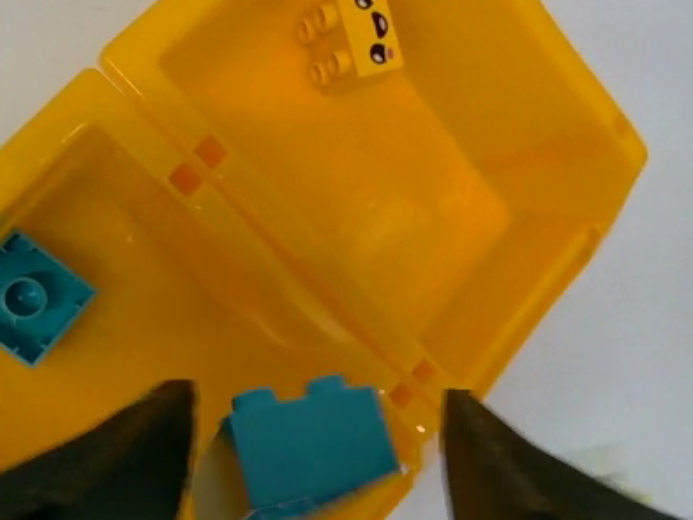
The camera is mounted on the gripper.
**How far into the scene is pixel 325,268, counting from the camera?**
194 mm.

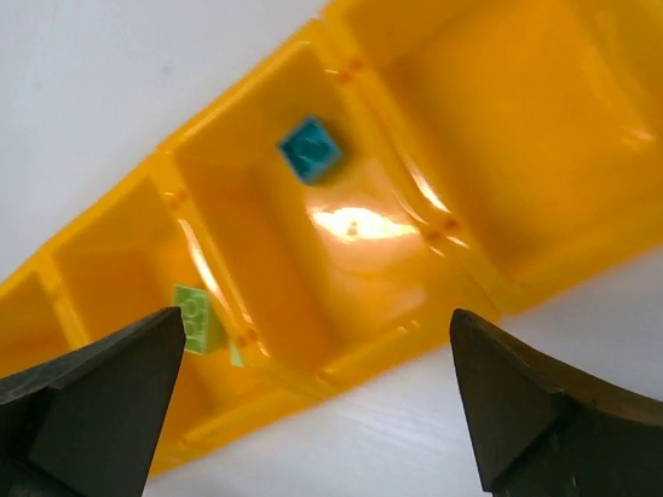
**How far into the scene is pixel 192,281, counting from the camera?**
363 mm.

